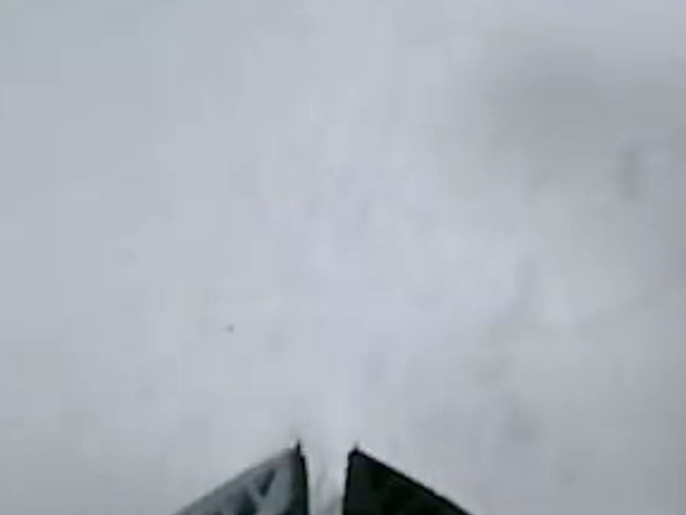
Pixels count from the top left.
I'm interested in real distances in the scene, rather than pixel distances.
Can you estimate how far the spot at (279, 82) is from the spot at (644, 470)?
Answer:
Best guess: 11.7 cm.
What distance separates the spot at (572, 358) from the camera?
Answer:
Approximately 20.3 cm.
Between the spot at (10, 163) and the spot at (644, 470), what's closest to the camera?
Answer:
It looks like the spot at (644, 470) is nearer.
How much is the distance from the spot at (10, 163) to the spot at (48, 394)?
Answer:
Roughly 6.0 cm in a straight line.
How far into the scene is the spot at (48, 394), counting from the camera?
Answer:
The camera is 22.1 cm from the spot at (48, 394).
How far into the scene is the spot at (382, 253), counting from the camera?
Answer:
Depth: 22.1 cm.
